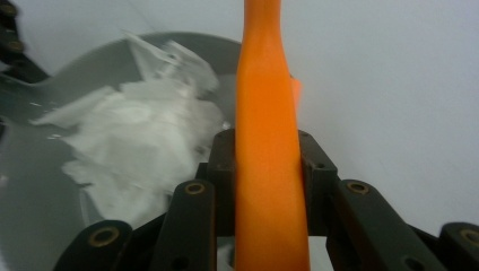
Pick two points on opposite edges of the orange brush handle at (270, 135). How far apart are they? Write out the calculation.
Actual size ≈ 2.2 cm
Endpoints: (236, 135), (297, 135)
Size in pixels = 297 − 236 = 61 px
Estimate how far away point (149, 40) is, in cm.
16.8
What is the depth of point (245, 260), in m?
0.071
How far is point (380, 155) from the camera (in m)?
0.164
